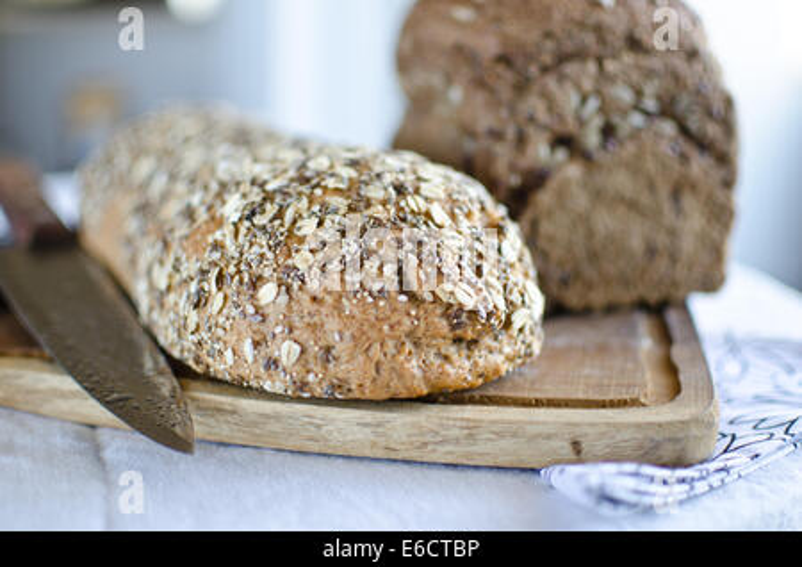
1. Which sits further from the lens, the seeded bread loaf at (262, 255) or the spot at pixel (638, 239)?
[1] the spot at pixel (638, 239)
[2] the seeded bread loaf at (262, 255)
[1] the spot at pixel (638, 239)
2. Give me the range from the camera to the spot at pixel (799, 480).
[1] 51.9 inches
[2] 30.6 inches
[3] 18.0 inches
[3] 18.0 inches
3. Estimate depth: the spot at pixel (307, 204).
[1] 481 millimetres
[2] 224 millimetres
[1] 481 millimetres
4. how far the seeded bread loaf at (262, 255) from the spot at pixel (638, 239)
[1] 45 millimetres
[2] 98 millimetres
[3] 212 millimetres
[3] 212 millimetres
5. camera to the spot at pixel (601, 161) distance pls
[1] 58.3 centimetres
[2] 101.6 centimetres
[1] 58.3 centimetres
